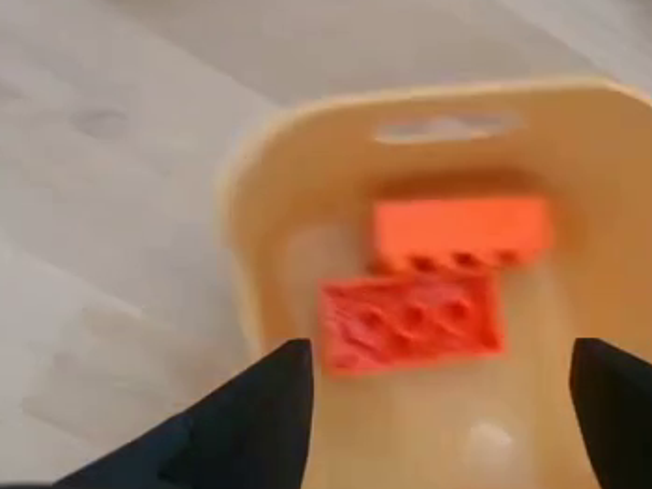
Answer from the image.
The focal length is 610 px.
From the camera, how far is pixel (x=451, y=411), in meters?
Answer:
0.227
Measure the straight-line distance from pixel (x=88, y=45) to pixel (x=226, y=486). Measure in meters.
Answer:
0.210
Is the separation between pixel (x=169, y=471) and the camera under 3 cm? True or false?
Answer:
False
